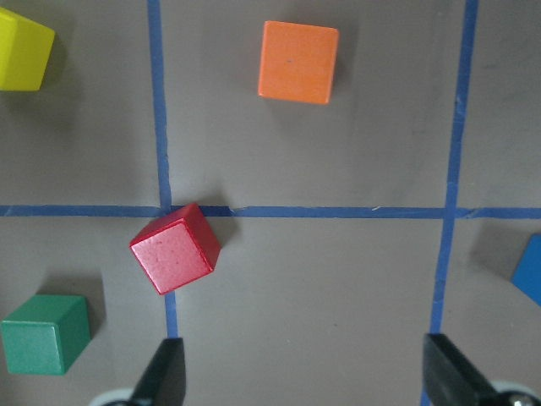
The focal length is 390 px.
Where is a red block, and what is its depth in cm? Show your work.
Pixel: (177, 249)
Edges: (142, 266), (212, 231)
Size in the image = √((212 − 142)² + (266 − 231)²) = 78 px
Physical size ≈ 6.3 cm
Distance = focal length × physical size / size in the image = 390 × 6.3 / 78 = 31.5 cm
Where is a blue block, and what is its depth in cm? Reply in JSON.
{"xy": [527, 278], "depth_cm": 33.5}
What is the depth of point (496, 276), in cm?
35.3
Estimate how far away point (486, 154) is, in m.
0.326
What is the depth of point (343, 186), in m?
0.334
